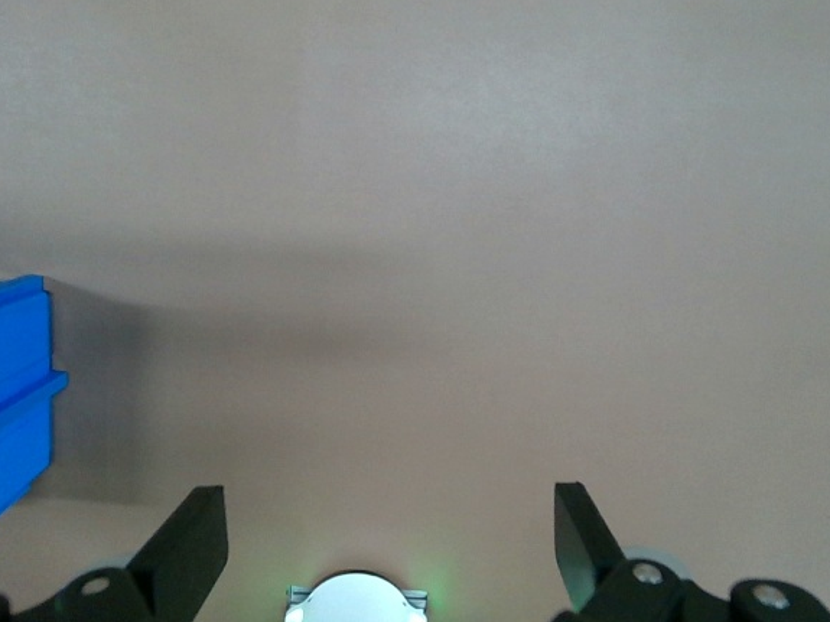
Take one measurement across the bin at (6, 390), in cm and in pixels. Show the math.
Physical size ≈ 25.2 cm
Opposite edges: (15, 279), (15, 502)
Size in the image = 502 - 279 = 223 px
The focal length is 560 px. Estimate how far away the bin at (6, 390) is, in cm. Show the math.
Distance = focal length × physical size / size in the image = 560 × 25.2 / 223 = 63.3 cm
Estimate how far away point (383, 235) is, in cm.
64.7
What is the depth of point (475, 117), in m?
0.62
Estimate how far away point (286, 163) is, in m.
0.63
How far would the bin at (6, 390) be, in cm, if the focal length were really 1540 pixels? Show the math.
Distance = focal length × physical size / size in the image = 1540 × 25.2 / 223 = 174.0 cm
